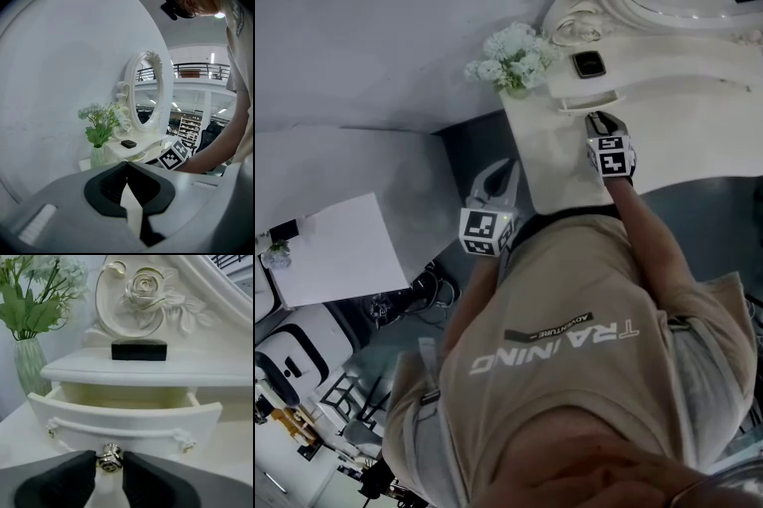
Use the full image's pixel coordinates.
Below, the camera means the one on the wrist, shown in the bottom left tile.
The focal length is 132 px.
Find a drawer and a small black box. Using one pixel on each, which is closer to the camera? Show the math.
Drawer: at (128, 421), depth ≈ 10.1 cm
Small black box: at (139, 350), depth ≈ 14.7 cm
Compare the depths: 10.1 < 14.7
Closer: drawer
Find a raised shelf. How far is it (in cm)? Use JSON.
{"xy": [197, 371], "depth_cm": 11.6}
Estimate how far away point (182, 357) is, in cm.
16.0
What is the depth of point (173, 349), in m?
0.209
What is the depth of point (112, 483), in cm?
12.6
